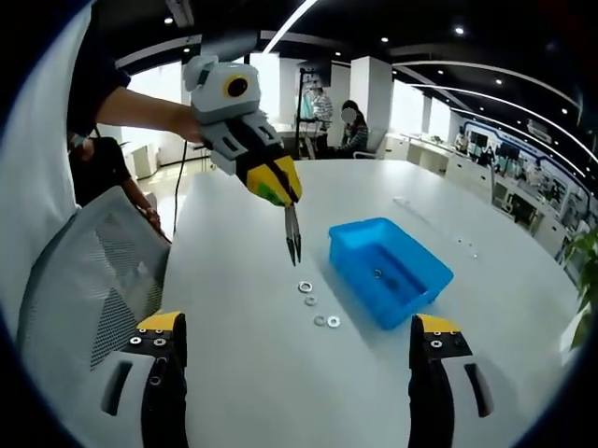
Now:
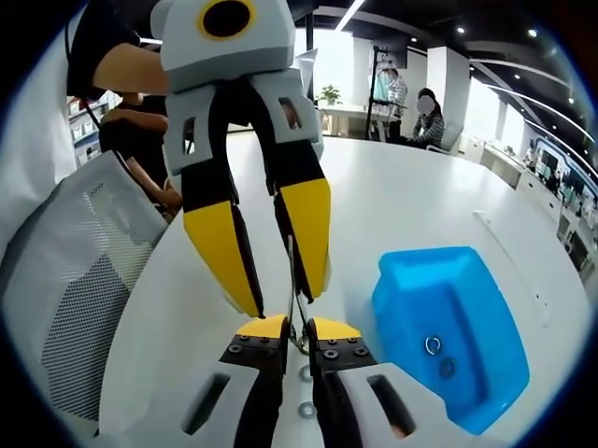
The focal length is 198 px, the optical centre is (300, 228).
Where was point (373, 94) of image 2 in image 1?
[300, 114]
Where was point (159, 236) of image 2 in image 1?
[163, 254]
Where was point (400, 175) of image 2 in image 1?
[331, 183]
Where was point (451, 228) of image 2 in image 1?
[375, 212]
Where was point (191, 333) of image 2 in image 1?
[225, 304]
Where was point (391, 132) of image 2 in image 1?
[318, 145]
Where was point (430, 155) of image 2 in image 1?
[356, 162]
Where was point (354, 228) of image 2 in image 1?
[307, 223]
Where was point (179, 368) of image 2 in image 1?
[226, 328]
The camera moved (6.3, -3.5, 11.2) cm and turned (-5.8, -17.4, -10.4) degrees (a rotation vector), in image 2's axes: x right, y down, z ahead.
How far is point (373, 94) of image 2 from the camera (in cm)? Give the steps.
In image 1: (300, 114)
Lens distortion: too large to triangulate
Depth ≈ 137.7 cm
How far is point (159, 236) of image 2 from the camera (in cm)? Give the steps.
In image 1: (163, 254)
Lens distortion: too large to triangulate
Depth ≈ 24.2 cm
